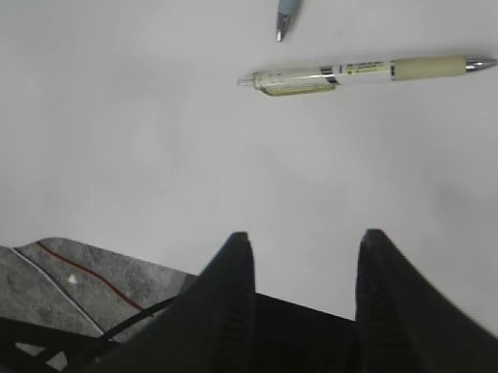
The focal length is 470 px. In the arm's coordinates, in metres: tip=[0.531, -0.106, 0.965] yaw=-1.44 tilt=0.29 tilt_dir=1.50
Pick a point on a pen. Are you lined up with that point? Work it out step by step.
Pen: at (317, 78)
Spot straight below the gripper: (380, 84)
Gap right in the image ≈ -0.036 m
Gap up in the image ≈ 0.003 m
Image right, in the arm's axes = (cos(yaw), sin(yaw)) = (cos(-1.44), sin(-1.44)) = (0.130, -0.991)
Image up, in the arm's axes = (-sin(yaw), cos(yaw)) = (0.991, 0.130)
Move = gap right × image right + gap up × image up = -0.036 × (0.130, -0.991) + 0.003 × (0.991, 0.130) = (-0.002, 0.036) m
Target = tip + move = (0.531, -0.106) + (-0.002, 0.036) = (0.529, -0.070) m
Distance to move = √((-0.002)² + 0.036²) = 0.036 m
Lined up (within 0.02 m)? 0.036 ≥ 0.02, so no
